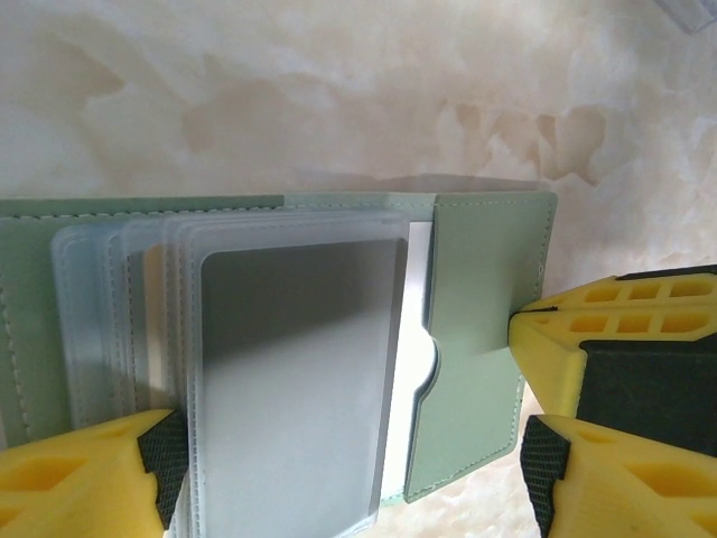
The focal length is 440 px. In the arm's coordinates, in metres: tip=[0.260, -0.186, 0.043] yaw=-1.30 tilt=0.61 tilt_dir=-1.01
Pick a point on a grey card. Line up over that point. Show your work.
Grey card: pixel (297, 381)
Where the gripper would land: (320, 400)
Offset right in the picture ≈ -0.006 m
Offset up in the picture ≈ 0.007 m
Picture right, in the arm's axes = (cos(yaw), sin(yaw)) = (cos(-1.30), sin(-1.30)) = (0.267, -0.964)
Picture up, in the arm's axes = (-sin(yaw), cos(yaw)) = (0.964, 0.267)
Move = offset right × picture right + offset up × picture up = -0.006 × (0.267, -0.964) + 0.007 × (0.964, 0.267) = (0.005, 0.008) m
New position = tip + move = (0.260, -0.186) + (0.005, 0.008) = (0.265, -0.178) m
Length of the move = √(0.005² + 0.008²) = 0.009 m
Lined up before moving (within 0.02 m)? 0.009 < 0.02, so yes
